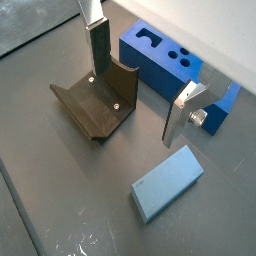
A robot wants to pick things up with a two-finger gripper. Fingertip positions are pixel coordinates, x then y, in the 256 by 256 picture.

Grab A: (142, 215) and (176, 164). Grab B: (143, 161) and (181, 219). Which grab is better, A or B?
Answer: B

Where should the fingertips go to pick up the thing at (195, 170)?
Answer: [[153, 162], [179, 209]]

